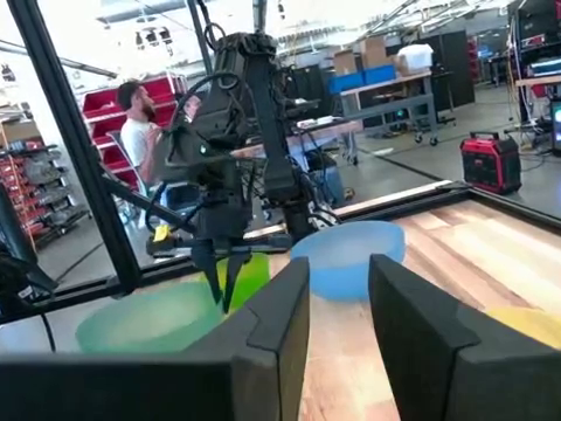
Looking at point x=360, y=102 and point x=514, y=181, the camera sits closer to point x=514, y=181.
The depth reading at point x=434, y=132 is 4.49 m.
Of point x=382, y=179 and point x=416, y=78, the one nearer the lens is point x=382, y=179.
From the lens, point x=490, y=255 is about 0.54 m away.
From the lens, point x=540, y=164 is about 3.50 m away.
